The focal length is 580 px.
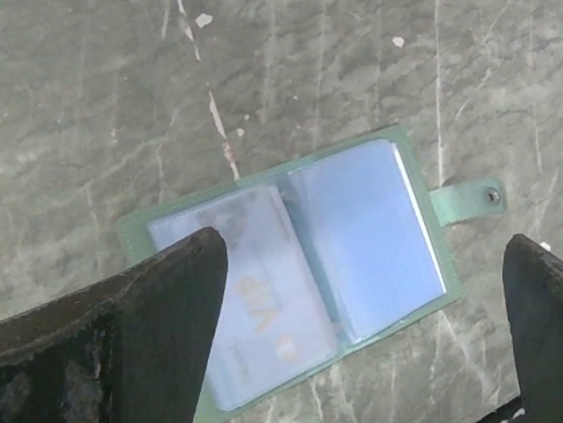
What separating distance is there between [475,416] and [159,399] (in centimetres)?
26.4

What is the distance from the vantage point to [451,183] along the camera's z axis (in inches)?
13.25

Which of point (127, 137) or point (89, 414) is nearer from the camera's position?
point (89, 414)

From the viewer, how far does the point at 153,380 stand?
111 mm

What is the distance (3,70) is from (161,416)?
21.4cm

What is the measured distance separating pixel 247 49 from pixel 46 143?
0.347 feet

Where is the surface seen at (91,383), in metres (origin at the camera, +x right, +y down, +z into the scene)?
(-0.026, 0.024, 0.089)

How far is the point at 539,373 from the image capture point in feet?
0.356

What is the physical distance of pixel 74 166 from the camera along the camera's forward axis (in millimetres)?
281

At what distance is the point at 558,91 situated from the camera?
36.8 centimetres

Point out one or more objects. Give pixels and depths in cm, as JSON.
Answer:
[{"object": "lone card", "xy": [249, 306], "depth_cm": 28.5}, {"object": "card holder", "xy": [303, 265], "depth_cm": 29.5}]

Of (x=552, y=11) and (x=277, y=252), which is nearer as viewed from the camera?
(x=277, y=252)

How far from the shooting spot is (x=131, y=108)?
0.290 metres

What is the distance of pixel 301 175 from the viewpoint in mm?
296

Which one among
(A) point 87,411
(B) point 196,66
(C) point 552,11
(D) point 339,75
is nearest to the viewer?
(A) point 87,411

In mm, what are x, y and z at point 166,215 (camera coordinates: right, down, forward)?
(-52, 1, 288)

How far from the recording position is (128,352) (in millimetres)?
100

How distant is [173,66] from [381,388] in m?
0.197
